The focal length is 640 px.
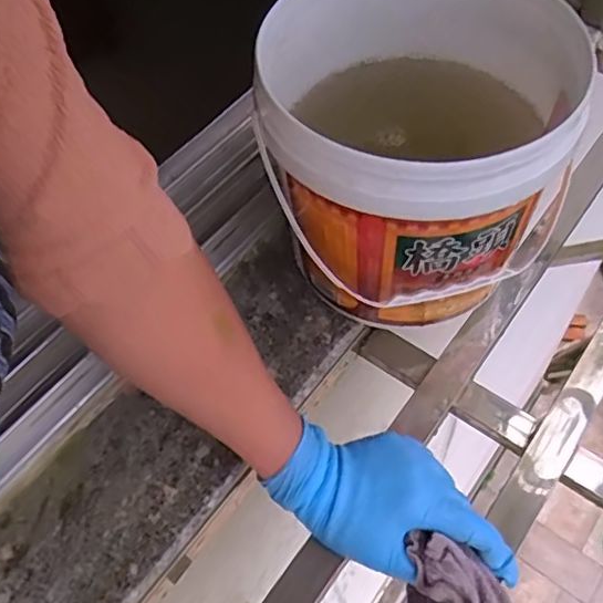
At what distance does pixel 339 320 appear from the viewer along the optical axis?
20.62 inches

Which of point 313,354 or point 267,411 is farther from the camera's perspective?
point 313,354

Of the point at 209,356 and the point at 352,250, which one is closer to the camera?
the point at 209,356

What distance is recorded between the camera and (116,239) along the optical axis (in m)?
0.33

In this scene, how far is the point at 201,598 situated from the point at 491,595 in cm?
34.5

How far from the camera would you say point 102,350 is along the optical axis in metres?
0.37

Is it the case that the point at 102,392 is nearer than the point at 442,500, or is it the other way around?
the point at 442,500

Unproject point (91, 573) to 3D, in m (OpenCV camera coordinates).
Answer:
(-0.139, 0.180, 0.435)

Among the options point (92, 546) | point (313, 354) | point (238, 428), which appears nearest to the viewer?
point (238, 428)

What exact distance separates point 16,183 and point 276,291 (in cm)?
28.5

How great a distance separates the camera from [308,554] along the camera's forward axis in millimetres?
448

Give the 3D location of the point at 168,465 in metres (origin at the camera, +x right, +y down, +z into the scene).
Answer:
(-0.095, 0.118, 0.470)

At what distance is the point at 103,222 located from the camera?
1.027 ft

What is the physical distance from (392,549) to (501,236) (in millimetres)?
218

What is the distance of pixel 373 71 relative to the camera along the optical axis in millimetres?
517

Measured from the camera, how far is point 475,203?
1.172ft

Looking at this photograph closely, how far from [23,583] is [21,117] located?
0.32m

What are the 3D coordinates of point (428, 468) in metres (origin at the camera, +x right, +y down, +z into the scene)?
(0.088, 0.115, 0.440)

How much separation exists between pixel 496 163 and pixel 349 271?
5.84 inches

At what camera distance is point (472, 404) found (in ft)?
1.72

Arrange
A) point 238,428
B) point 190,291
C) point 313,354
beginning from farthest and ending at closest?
point 313,354 > point 238,428 > point 190,291

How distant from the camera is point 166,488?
46.2 cm

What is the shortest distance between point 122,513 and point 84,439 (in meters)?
0.07
